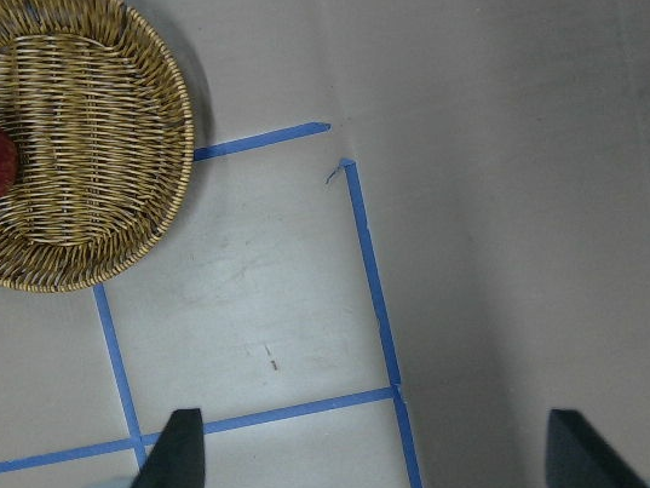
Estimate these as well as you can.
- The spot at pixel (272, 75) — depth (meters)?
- Its depth is about 0.467 m.
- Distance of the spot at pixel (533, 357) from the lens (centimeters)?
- 48.5 cm.
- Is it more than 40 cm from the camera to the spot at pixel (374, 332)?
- yes
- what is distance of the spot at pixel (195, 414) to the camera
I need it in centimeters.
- Somewhere near 14.3 cm.
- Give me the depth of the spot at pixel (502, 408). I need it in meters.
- The spot at pixel (502, 408) sits about 0.490 m away.
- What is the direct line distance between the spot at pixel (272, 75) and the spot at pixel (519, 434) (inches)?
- Just about 14.7 in.
